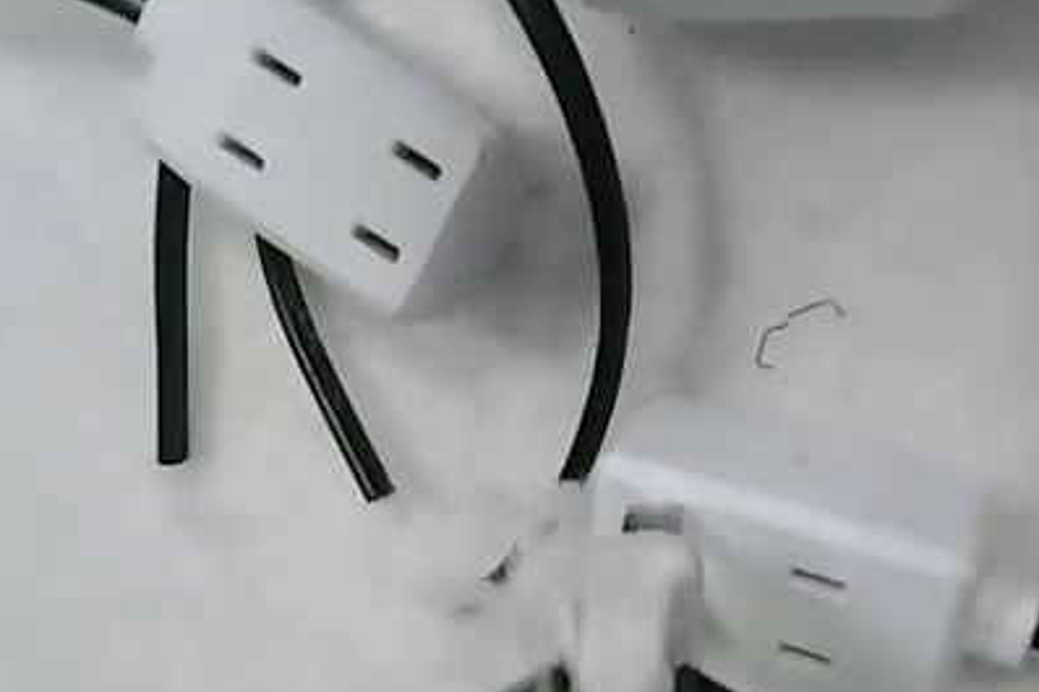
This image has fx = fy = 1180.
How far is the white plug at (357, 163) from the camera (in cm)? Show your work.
True size ≈ 5.8 cm
Endpoints: (147, 9), (486, 257)
Size in the image = √((486 - 147)² + (257 - 9)²) = 420 px
Distance from the camera = focal length × true size / size in the image = 1180 × 5.8 / 420 = 16.3 cm
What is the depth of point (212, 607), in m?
0.21
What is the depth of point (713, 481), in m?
0.16
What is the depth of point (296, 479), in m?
0.20
